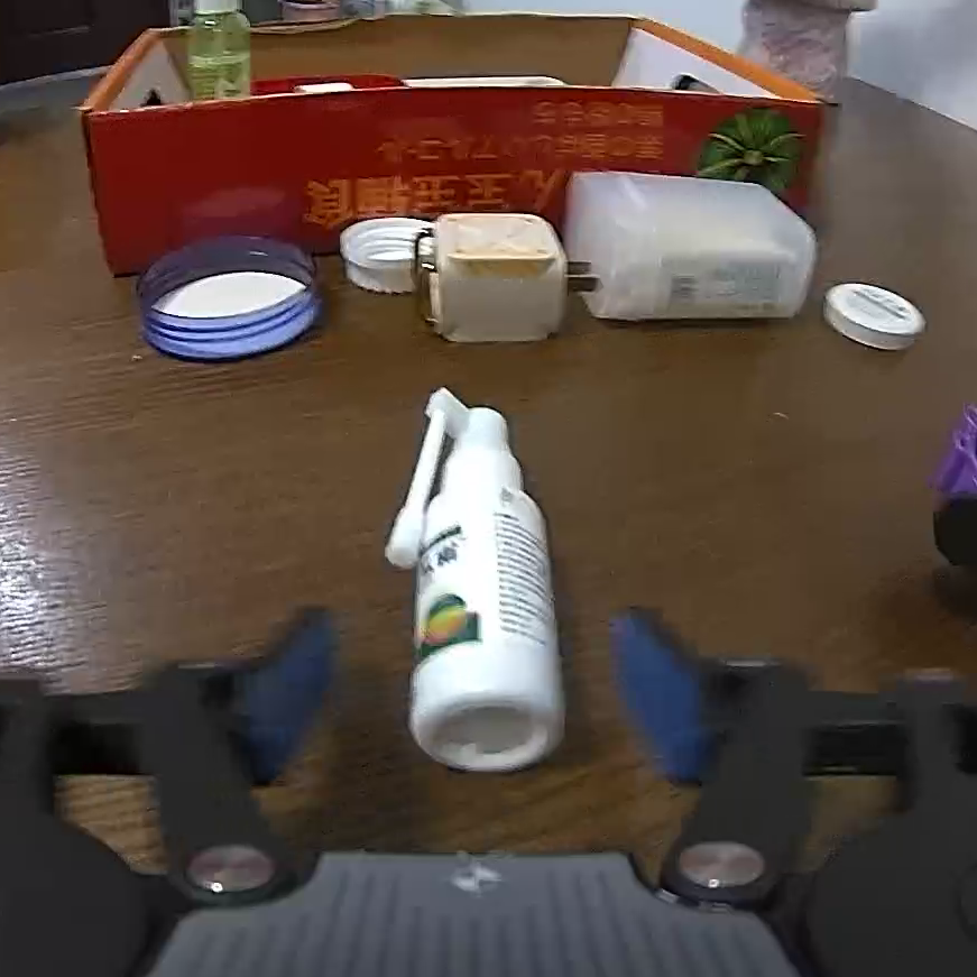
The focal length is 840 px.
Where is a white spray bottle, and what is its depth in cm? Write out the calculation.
Position in the image: (486, 599)
Edge pixels: (414, 588), (552, 570)
Apparent span = sqrt((552 - 414)**2 + (588 - 570)**2) = 139 px
Actual span ~ 2.7 cm
Depth = focal length * actual span / apparent span = 840 * 2.7 / 139 = 16.3 cm
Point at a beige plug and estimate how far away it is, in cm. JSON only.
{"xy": [496, 289], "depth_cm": 27.3}
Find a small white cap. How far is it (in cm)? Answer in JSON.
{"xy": [384, 252], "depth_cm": 30.7}
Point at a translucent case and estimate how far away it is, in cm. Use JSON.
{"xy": [689, 258], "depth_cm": 28.3}
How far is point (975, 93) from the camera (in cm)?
68.2
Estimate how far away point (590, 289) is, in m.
0.294
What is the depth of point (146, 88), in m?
0.380
